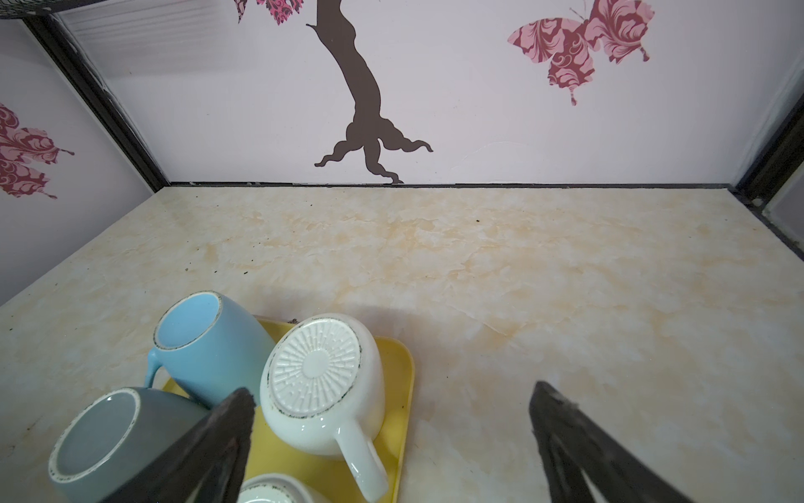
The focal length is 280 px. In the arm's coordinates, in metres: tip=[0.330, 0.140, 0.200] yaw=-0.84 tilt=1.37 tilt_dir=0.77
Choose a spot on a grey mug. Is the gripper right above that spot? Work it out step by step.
Grey mug: at (124, 430)
Going straight down, the gripper lands: below the picture
Gap right in the picture ~ -0.194 m
Gap up in the picture ~ 0.033 m
Picture right, in the arm's axes = (cos(yaw), sin(yaw)) = (cos(-0.84), sin(-0.84)) = (0.667, -0.745)
Picture up, in the arm's axes = (-sin(yaw), cos(yaw)) = (0.745, 0.667)
Move = gap right * picture right + gap up * picture up = -0.194 * (0.667, -0.745) + 0.033 * (0.745, 0.667) = (-0.105, 0.167) m
Target = tip + move = (0.330, 0.140) + (-0.105, 0.167) = (0.225, 0.307) m
Length of the move = sqrt((-0.105)**2 + 0.167**2) = 0.197 m
Lined up (within 0.02 m)? 0.197 >= 0.02, so no
